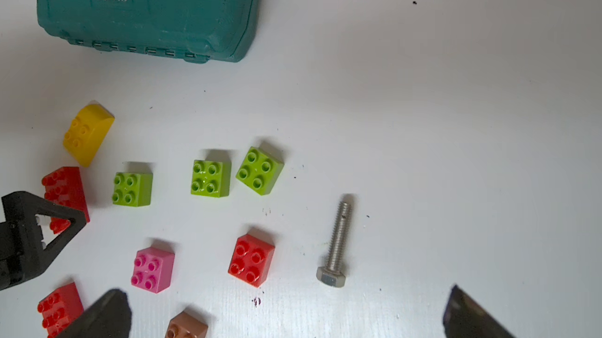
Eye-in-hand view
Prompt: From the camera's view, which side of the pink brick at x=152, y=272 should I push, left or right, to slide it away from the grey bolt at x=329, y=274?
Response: Right

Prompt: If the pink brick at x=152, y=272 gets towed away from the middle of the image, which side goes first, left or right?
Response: Left

